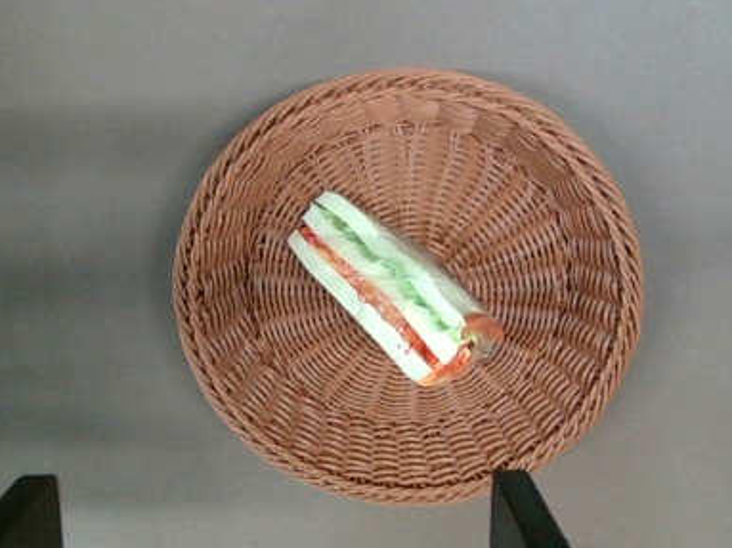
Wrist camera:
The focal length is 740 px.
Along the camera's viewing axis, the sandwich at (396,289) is 0.42 m out.
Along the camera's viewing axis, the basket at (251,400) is 0.51 m out.
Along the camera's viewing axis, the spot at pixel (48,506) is 0.14 m out.
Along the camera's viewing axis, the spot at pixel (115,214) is 0.51 m out.
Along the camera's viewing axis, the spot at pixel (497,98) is 0.42 m out.
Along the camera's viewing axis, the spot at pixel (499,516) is 0.14 m out.
